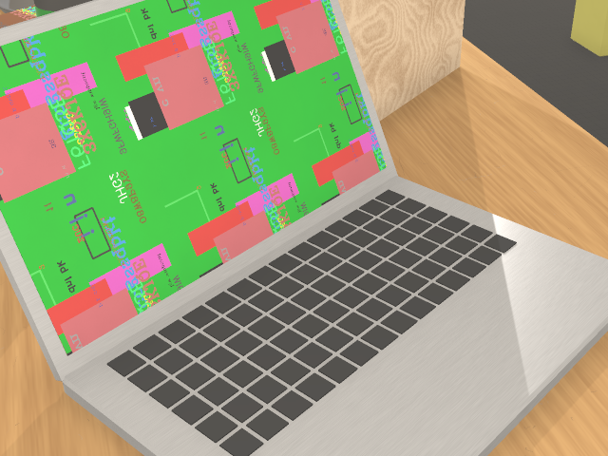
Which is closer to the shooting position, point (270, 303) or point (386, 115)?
point (270, 303)

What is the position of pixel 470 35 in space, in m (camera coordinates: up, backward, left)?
(0.596, -2.734, -0.517)

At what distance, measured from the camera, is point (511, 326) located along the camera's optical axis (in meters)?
0.530

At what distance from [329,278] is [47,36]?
227 millimetres

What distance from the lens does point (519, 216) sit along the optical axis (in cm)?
65.8

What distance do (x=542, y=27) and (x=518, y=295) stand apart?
241.2cm

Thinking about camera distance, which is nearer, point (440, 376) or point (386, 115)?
point (440, 376)

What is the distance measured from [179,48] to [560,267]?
28.6 cm

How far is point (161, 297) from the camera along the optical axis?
544 mm

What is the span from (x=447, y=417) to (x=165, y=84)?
26.6 cm

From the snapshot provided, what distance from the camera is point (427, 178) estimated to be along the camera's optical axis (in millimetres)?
709

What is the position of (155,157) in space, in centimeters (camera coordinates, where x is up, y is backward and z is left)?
(4.4, -54.7, 9.2)

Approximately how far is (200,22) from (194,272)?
0.163 metres

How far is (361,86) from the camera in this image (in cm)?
67.0

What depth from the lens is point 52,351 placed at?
0.496 meters

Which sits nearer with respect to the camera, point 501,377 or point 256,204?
point 501,377

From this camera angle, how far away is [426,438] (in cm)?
45.5

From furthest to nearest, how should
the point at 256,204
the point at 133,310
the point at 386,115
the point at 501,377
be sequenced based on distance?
the point at 386,115 > the point at 256,204 > the point at 133,310 > the point at 501,377

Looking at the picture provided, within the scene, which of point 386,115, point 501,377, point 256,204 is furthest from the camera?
point 386,115

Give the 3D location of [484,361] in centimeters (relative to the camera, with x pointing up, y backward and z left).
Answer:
(-7.6, -50.4, -10.3)

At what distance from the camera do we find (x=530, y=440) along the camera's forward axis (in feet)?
1.537

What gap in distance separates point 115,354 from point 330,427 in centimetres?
13.8

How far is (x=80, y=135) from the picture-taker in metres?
0.514
